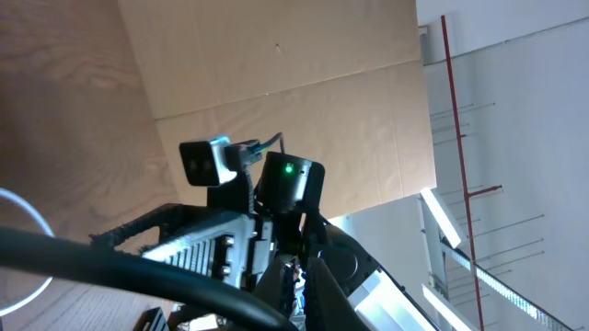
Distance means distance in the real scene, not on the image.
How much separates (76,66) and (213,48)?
0.359m

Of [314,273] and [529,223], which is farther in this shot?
[529,223]

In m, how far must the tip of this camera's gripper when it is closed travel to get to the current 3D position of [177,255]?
0.125

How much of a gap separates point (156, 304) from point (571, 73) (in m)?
3.219

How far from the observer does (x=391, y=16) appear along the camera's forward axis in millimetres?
824

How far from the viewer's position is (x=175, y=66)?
2.512ft

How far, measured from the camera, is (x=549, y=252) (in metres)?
2.870

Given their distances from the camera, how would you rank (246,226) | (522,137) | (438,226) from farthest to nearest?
(438,226) → (522,137) → (246,226)

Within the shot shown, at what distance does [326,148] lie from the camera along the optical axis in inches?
34.36

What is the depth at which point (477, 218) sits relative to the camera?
10.832ft

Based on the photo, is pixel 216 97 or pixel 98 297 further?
pixel 216 97

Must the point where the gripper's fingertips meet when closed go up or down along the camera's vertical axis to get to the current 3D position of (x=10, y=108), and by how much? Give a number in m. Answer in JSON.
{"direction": "up", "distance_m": 0.095}

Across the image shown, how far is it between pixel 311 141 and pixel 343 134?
97 millimetres

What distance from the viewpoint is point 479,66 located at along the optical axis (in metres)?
2.903

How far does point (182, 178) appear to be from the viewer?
82.4 centimetres

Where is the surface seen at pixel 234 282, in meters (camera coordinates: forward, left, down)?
(0.219, 0.046, 0.086)

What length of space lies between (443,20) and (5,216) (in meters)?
3.502

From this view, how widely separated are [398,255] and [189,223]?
3693mm

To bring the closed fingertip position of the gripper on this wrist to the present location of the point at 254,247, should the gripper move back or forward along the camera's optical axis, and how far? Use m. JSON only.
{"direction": "forward", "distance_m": 0.143}

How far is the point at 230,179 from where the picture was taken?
0.260 m

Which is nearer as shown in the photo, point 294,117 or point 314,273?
point 314,273

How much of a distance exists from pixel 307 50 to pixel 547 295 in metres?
3.708

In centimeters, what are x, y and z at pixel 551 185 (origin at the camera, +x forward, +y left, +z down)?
(269.7, -232.5, 18.0)

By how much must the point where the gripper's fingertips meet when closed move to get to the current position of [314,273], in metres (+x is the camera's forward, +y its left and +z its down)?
(-0.016, -0.006, -0.005)

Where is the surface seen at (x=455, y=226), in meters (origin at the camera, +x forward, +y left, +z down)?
(2.920, -1.553, 0.601)

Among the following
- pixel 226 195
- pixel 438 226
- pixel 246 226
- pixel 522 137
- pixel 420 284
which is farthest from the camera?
pixel 420 284

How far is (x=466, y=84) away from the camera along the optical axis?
3048mm
